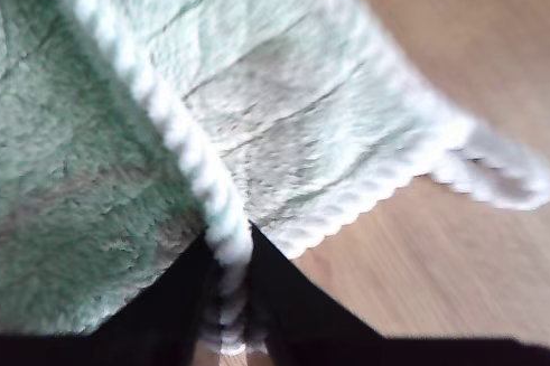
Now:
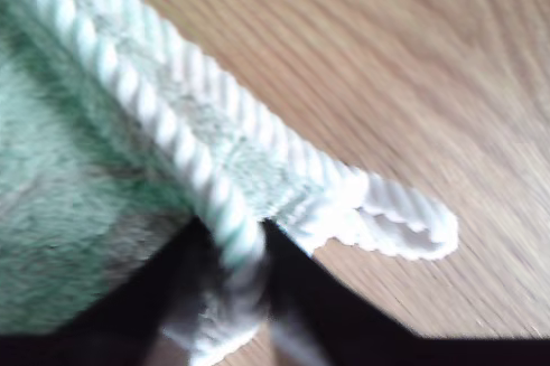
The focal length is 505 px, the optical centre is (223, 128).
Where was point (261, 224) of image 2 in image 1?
moved
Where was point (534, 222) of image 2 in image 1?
out of view
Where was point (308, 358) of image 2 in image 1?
on the gripper
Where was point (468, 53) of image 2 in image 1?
out of view
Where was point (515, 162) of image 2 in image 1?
out of view
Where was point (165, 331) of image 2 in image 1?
on the gripper
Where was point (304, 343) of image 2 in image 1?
on the gripper
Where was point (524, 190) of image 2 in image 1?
out of view
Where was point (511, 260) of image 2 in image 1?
out of view
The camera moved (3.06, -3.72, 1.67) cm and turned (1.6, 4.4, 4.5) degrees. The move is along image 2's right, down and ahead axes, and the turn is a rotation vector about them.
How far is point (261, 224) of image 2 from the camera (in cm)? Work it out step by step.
Match in image 1: it moved, so can't triangulate
Estimated depth ≈ 12.4 cm
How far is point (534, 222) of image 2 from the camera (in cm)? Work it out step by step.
Match in image 1: out of view, so can't triangulate
Estimated depth ≈ 15.9 cm
